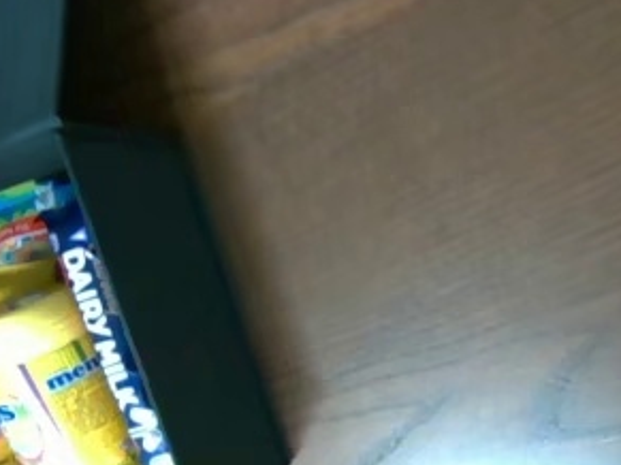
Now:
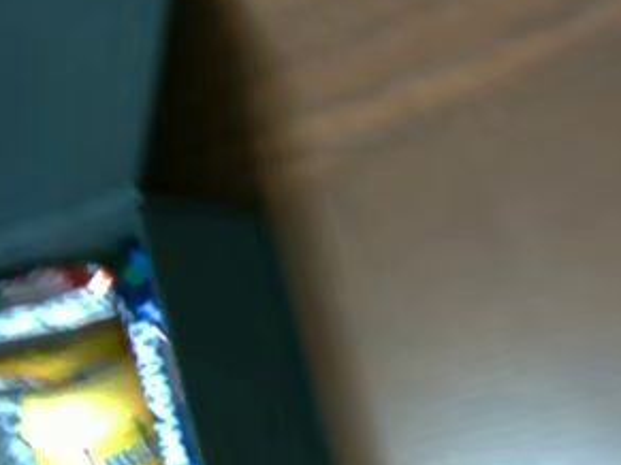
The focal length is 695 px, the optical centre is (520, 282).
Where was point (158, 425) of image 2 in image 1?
[99, 345]
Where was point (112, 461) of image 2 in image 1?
[54, 382]
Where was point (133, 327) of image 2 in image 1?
[66, 255]
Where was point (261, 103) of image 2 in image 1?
[172, 39]
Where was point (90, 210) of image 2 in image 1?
[11, 135]
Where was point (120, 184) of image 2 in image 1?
[39, 114]
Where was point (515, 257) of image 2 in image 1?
[423, 172]
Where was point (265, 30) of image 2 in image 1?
out of view
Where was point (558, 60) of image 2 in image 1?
out of view
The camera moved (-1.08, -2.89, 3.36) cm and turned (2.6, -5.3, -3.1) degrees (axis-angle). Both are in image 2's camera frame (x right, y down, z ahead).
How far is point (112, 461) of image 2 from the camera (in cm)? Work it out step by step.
Match in image 1: (54, 382)
Lens distortion: too large to triangulate
Estimated depth ~ 28.3 cm
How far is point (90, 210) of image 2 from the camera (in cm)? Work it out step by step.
Match in image 1: (11, 135)
Lens distortion: too large to triangulate
Estimated depth ~ 26.1 cm
